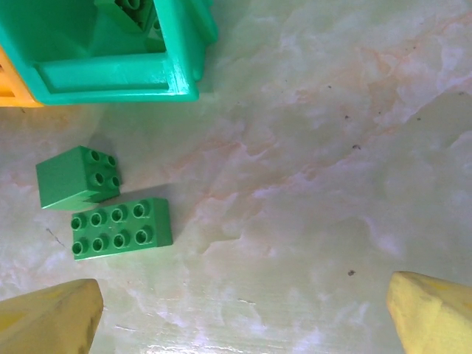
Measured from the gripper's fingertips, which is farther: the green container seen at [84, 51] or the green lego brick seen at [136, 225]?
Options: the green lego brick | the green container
the green container
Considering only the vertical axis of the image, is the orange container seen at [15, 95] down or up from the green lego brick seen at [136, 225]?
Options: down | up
up
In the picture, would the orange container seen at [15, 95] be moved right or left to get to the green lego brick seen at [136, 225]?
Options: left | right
right
